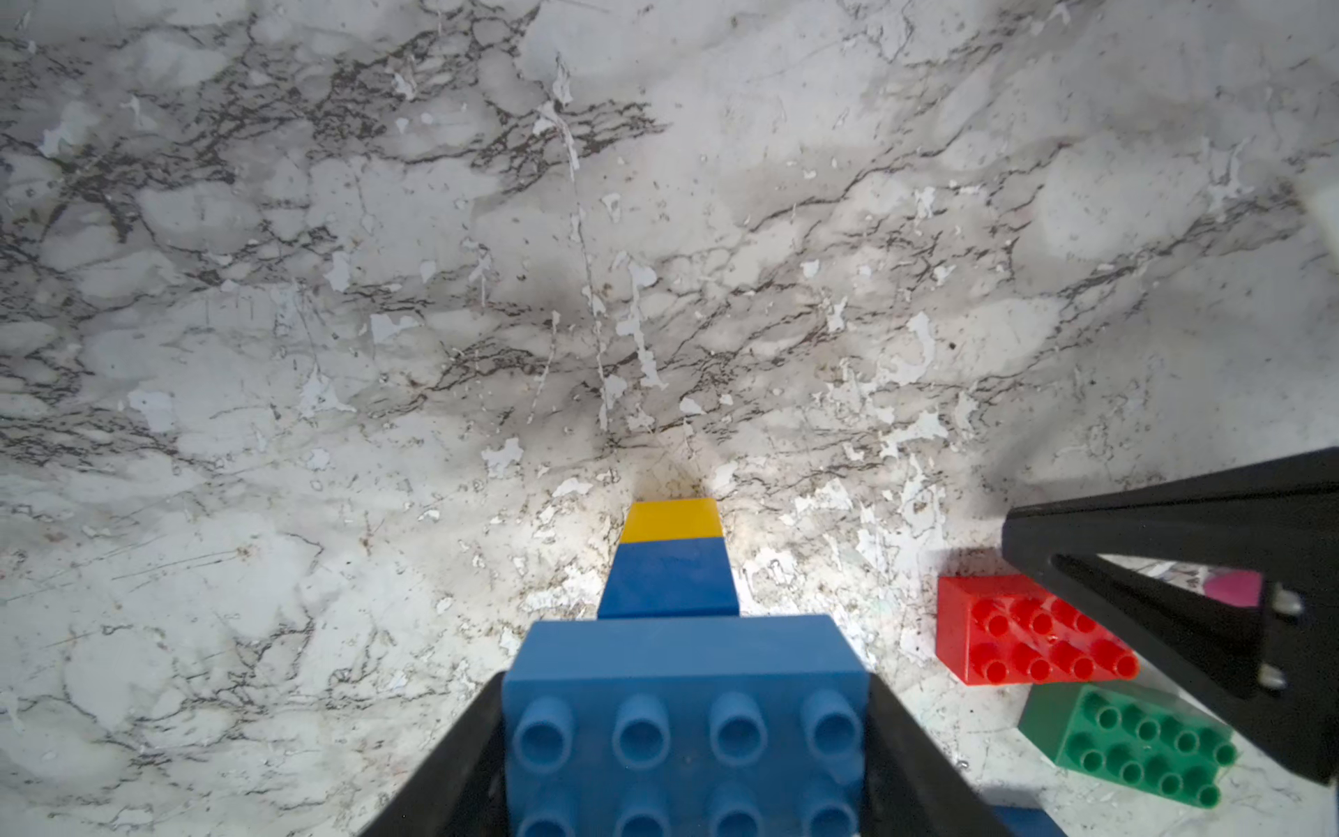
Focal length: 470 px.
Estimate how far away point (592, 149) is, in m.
0.170
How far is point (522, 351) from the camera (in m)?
0.175
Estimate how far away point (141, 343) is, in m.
0.170
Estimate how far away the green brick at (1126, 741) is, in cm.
16.6
